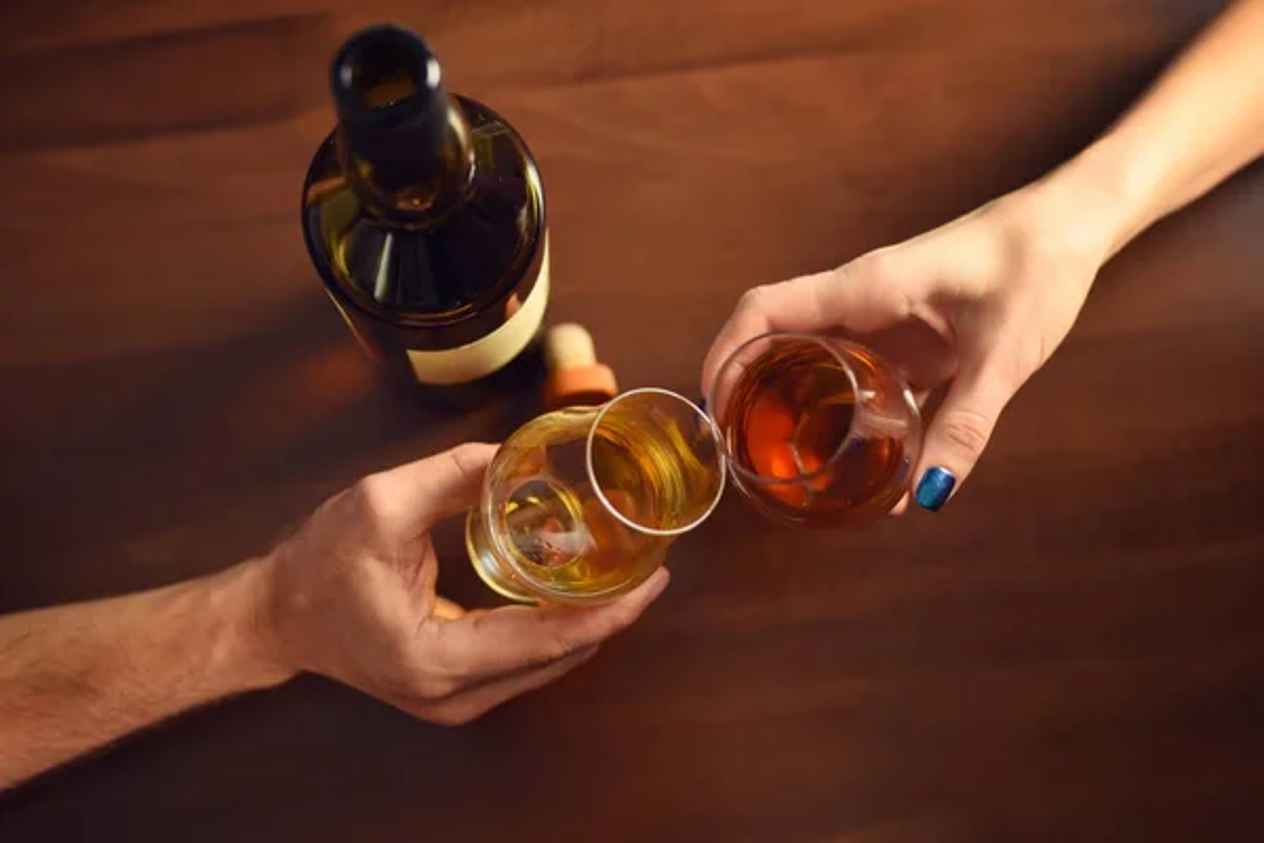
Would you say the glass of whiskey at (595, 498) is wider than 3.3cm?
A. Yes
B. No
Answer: A.
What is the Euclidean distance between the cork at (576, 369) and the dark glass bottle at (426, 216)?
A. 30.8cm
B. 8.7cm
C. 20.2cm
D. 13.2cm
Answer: D.
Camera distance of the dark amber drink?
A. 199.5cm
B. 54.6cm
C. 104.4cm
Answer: B.
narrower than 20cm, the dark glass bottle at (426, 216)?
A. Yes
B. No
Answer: A.
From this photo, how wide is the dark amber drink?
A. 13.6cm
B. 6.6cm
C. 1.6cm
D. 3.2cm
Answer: B.
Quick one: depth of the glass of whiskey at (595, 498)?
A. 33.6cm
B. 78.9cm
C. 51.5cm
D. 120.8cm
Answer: C.
